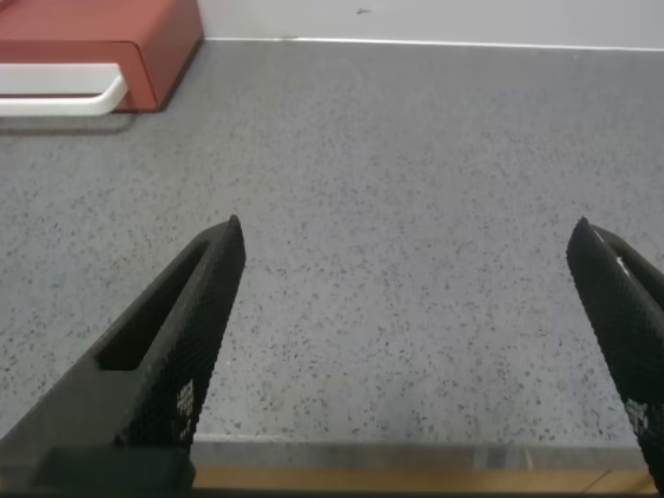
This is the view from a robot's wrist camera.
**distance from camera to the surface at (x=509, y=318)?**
0.297 m.

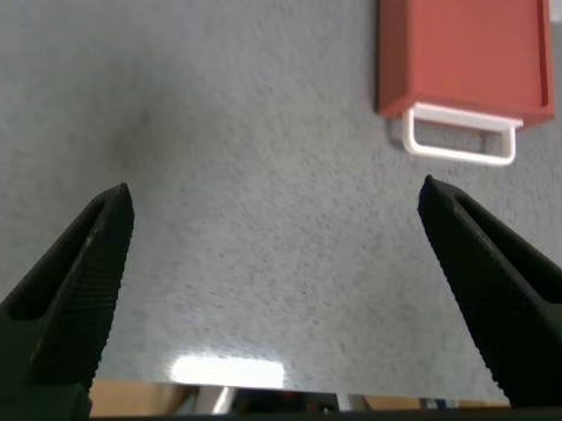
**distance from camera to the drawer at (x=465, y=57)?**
0.465 m.

